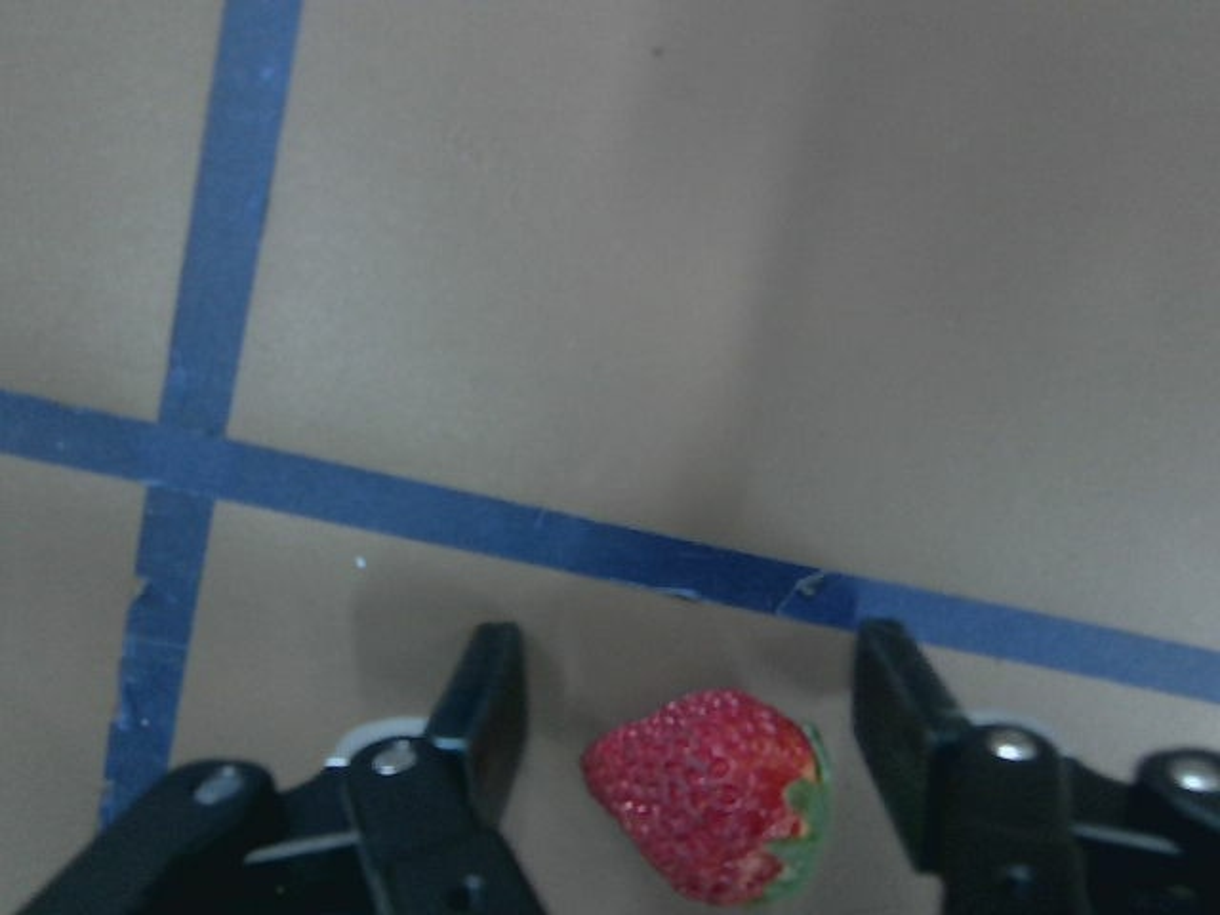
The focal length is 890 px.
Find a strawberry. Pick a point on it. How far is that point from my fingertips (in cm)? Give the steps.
Where the fingertips would meet: at (689, 671), depth ~ 15.9 cm
Strawberry: at (713, 782), depth ~ 13.2 cm
Ahead = object depth - fingertip depth = 13.2 - 15.9 = -2.7 cm
Right of the fingertips ~ 0.2 cm
Down from the fingertips ~ 1.0 cm
Distance = sqrt(ahead**2 + right**2 + down**2) = sqrt((-2.7)**2 + 0.2**2 + 1.0**2) = 2.9 cm
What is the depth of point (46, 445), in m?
0.131
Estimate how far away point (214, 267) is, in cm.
12.7
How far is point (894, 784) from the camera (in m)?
0.130
